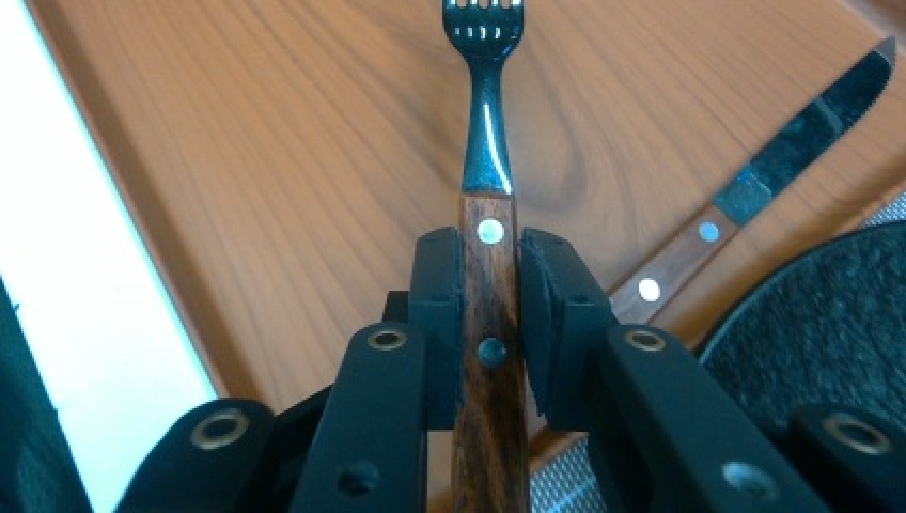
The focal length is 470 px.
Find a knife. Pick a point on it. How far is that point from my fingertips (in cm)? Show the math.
Where the fingertips would meet: at (488, 283), depth ≈ 11.2 cm
Knife: at (828, 116), depth ≈ 15.6 cm
Ahead = object depth - fingertip depth = 15.6 - 11.2 = 4.4 cm
Right of the fingertips ≈ 11.9 cm
Down from the fingertips ≈ -5.4 cm
Total distance = √(ahead² + right² + down²) = √(4.4² + 11.9² + (-5.4)²) = 13.8 cm
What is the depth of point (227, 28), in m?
0.173
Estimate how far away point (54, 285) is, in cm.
14.4
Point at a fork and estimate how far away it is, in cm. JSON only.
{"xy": [481, 26], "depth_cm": 11.3}
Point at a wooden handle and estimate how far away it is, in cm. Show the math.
Location: (639, 298)
Edge pixels: (656, 252), (687, 282)
Apparent size = √((687 - 656)² + (282 - 252)²) = 43 px
Physical size ≈ 1.2 cm
Distance from the camera = focal length × physical size / apparent size = 470 × 1.2 / 43 = 13.1 cm
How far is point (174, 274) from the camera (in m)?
0.143
